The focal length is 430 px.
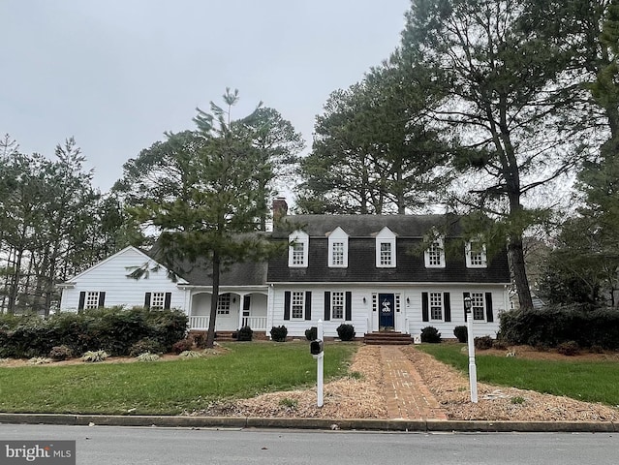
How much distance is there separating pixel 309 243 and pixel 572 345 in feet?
42.4

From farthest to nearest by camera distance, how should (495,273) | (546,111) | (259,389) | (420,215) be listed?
(420,215) > (495,273) > (546,111) > (259,389)

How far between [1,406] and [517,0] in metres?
18.3

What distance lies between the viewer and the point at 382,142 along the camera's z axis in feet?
51.8

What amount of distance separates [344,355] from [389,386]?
4.70 m

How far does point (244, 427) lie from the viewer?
6.44m

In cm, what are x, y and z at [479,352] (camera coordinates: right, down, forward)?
(579, 406, 1456)

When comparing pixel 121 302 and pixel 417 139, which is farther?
pixel 121 302

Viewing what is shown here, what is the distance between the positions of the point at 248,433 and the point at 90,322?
34.3 ft

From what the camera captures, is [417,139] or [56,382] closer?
[56,382]

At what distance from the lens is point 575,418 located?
21.0 feet

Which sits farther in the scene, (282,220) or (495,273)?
(495,273)

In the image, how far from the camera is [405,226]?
24182 mm

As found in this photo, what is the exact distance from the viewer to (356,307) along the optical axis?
21.7 m

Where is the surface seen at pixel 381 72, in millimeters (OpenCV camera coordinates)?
(3024, -6765, 18106)

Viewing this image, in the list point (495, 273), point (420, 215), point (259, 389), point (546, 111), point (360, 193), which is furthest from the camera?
point (360, 193)

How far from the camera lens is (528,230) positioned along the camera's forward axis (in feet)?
43.1

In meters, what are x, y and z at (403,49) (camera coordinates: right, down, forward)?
(3.56, -6.93, 16.28)

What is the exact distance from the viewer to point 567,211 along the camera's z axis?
13.3 meters

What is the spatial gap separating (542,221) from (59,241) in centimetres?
2852

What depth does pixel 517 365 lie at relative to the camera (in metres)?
10.9

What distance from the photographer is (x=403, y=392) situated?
832 centimetres

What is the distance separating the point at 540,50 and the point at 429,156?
188 inches
